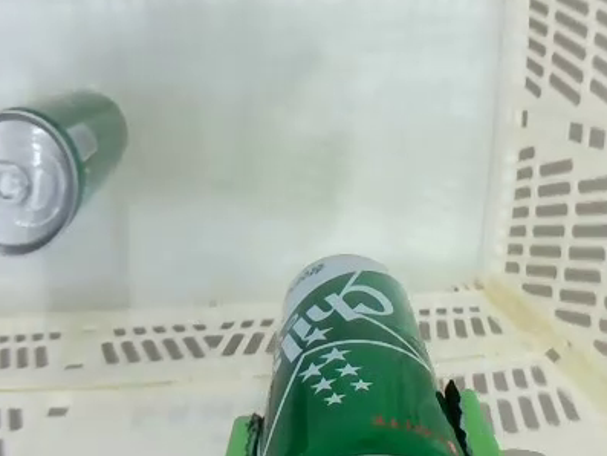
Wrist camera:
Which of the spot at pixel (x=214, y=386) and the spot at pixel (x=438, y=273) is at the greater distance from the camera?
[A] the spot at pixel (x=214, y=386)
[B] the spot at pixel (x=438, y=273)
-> B
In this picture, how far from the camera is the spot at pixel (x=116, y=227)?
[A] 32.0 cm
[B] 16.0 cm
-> A
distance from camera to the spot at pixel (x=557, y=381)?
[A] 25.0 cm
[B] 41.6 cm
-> A
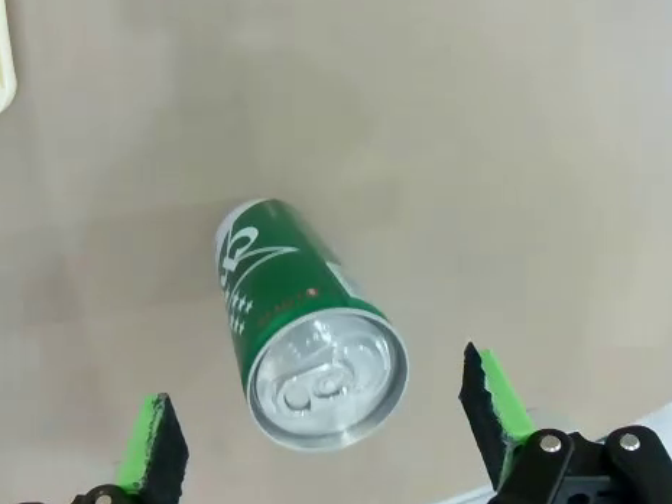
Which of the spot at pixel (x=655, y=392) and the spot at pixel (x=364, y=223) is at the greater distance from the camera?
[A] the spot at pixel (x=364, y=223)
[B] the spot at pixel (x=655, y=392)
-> B
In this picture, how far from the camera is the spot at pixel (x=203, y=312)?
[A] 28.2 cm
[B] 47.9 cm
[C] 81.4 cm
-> A
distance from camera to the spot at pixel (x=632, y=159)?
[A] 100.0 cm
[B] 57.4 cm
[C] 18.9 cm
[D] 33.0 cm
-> D
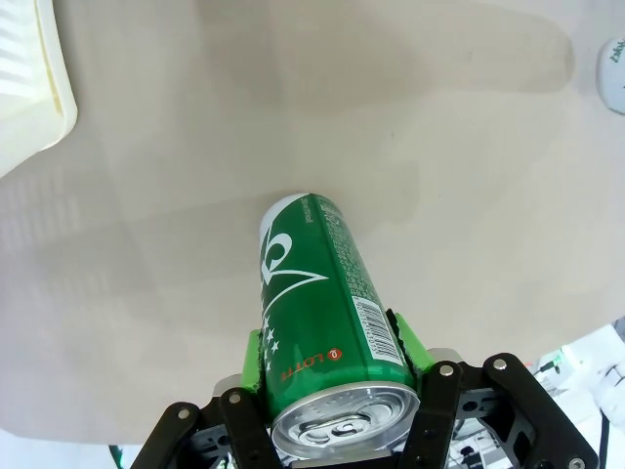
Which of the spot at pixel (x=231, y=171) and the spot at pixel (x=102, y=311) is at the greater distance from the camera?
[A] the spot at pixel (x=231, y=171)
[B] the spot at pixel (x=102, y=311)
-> B
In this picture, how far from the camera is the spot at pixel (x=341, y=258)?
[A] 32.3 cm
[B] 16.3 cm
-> B
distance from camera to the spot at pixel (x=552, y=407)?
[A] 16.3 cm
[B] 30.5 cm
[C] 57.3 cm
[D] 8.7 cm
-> D
